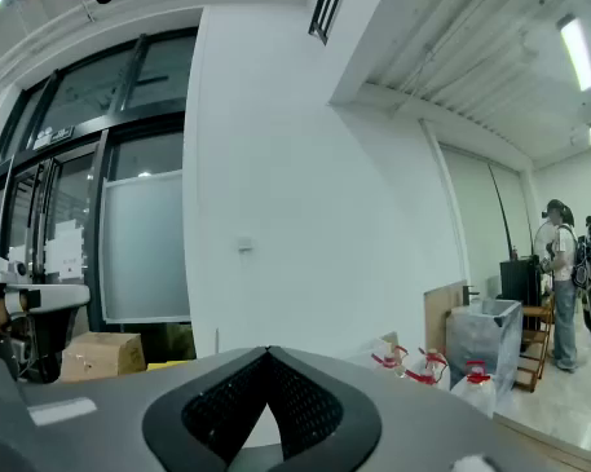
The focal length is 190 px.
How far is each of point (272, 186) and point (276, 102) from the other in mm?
762

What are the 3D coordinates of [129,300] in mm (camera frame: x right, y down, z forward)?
(-1325, 506, 1188)

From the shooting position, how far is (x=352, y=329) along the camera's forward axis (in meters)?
1.202

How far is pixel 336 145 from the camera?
1.457m

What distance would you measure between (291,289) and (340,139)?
47.19 inches

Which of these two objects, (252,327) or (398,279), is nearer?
(252,327)

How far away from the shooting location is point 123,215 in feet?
4.273

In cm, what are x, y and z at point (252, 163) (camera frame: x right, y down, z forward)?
(-28.0, -49.4, 126.8)

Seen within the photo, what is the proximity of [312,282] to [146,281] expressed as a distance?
1.278m

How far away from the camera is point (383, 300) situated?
129.6 cm

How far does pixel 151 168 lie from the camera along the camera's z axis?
146.8 centimetres

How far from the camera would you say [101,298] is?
110.0 cm

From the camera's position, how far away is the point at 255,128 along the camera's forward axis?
1326mm

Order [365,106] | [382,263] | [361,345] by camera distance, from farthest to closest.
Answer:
[365,106], [382,263], [361,345]

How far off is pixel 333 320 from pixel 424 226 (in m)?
1.099

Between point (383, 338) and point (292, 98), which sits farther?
point (292, 98)

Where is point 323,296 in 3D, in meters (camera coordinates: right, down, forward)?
(0.186, 0.382, 1.203)

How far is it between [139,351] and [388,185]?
7.200 ft

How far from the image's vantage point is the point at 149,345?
3.957 feet

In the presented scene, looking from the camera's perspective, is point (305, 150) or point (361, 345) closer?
point (361, 345)

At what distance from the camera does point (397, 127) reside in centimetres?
170.0

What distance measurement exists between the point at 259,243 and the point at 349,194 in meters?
0.735

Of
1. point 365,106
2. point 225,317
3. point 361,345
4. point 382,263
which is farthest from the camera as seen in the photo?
point 365,106
